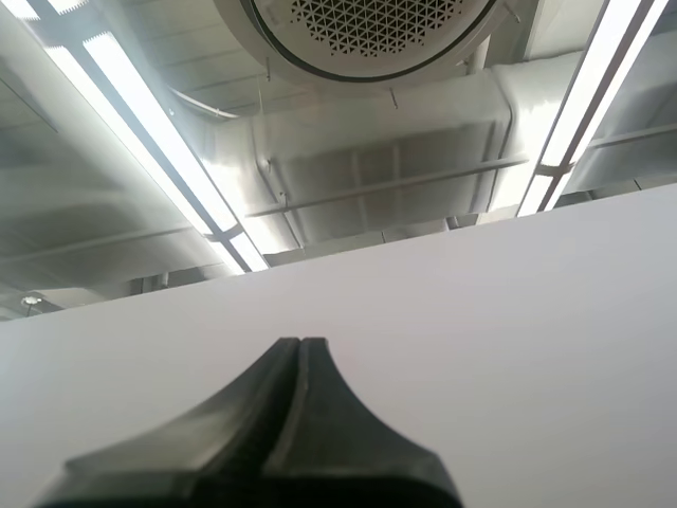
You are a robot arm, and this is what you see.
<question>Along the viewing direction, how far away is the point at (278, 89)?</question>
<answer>2.20 m</answer>
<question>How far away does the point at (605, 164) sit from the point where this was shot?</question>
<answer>2.60 m</answer>
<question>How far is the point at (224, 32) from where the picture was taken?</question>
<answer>1.89 m</answer>
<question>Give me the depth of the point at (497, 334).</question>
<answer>0.47 m</answer>
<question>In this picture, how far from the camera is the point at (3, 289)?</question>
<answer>3.00 m</answer>
